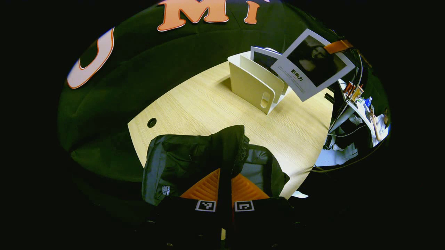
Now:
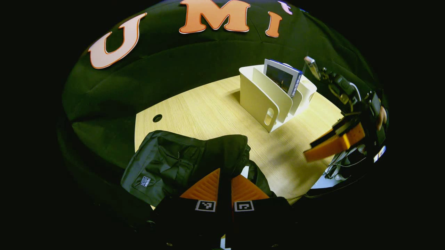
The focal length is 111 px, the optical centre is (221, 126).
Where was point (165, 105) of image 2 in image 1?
[155, 107]
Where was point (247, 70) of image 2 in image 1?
[234, 58]
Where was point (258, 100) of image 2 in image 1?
[251, 86]
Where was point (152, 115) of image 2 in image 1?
[145, 121]
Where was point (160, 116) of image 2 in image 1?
[153, 119]
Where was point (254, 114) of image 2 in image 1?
[249, 99]
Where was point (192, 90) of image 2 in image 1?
[178, 86]
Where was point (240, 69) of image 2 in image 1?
[229, 59]
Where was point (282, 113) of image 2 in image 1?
[277, 95]
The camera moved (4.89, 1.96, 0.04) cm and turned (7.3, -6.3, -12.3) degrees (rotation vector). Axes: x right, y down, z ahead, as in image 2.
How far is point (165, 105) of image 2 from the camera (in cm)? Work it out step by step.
Same point in image 1: (155, 107)
Lens distortion: too large to triangulate
Depth by eye ≈ 56.2 cm
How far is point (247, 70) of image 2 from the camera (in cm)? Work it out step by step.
Same point in image 1: (234, 58)
Lens distortion: too large to triangulate
Depth by eye ≈ 39.7 cm
